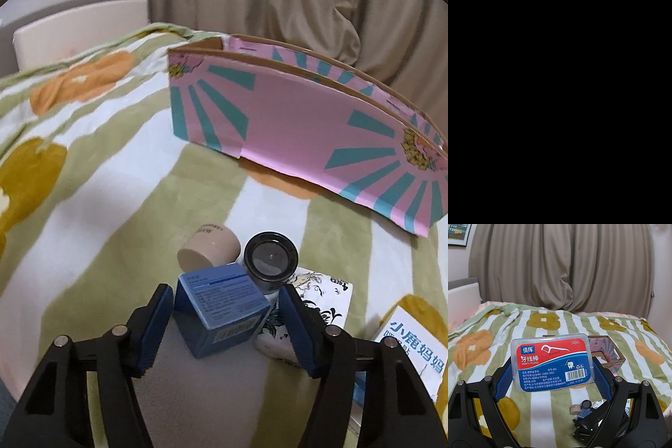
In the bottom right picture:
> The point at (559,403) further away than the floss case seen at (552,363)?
Yes.
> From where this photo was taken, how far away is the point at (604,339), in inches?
19.2 inches.
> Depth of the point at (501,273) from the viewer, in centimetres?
82.6 centimetres.
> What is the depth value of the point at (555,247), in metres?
0.695 metres.
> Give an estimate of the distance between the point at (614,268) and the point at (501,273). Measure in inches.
47.1 inches.
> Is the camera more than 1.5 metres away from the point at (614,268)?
No.
